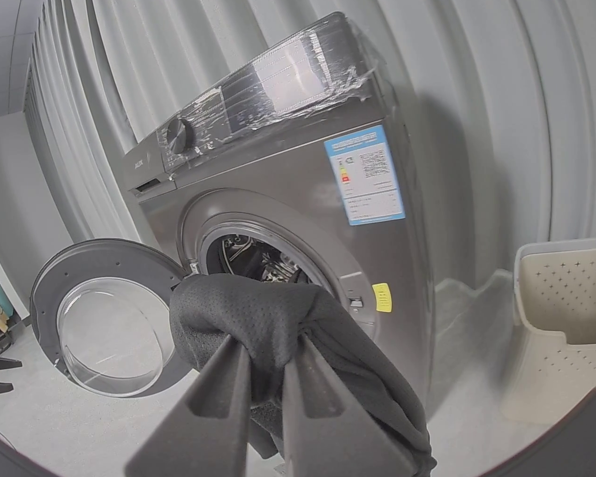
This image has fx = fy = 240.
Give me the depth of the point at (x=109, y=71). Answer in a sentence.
The camera sees the point at (x=109, y=71) at a depth of 94.6 centimeters.

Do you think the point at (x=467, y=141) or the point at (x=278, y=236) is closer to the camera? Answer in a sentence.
Out of the point at (x=467, y=141) and the point at (x=278, y=236), closest to the camera is the point at (x=278, y=236).

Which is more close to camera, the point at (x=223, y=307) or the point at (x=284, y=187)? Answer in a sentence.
Between the point at (x=223, y=307) and the point at (x=284, y=187), the one that comes first in depth is the point at (x=223, y=307).

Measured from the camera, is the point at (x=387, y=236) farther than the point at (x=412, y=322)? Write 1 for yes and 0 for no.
0

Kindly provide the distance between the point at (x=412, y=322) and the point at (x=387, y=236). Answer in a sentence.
From the point at (x=412, y=322) to the point at (x=387, y=236) it is 15.3 centimeters.

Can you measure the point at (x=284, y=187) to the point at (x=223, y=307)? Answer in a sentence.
From the point at (x=284, y=187) to the point at (x=223, y=307) it is 26.1 centimeters.

